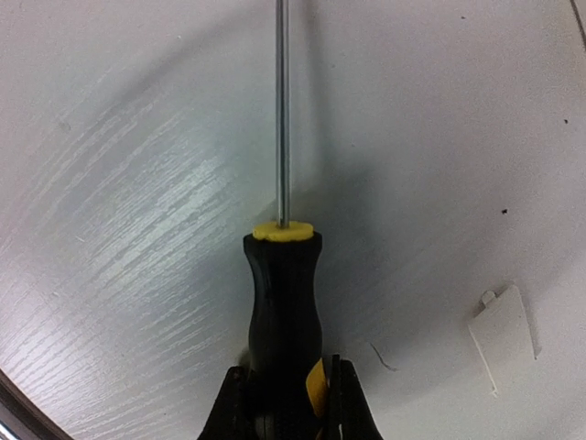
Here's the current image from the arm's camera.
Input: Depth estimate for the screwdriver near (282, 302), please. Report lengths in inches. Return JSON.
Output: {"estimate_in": 2.8}
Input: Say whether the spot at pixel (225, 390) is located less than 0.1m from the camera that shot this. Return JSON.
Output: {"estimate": true}
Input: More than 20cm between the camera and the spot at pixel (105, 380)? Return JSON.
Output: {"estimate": false}
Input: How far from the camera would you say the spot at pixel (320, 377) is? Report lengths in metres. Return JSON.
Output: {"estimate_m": 0.075}
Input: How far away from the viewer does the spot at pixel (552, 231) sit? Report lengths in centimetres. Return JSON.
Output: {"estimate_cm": 9.3}
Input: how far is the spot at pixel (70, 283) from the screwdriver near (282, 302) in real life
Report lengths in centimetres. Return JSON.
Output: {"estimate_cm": 6.8}
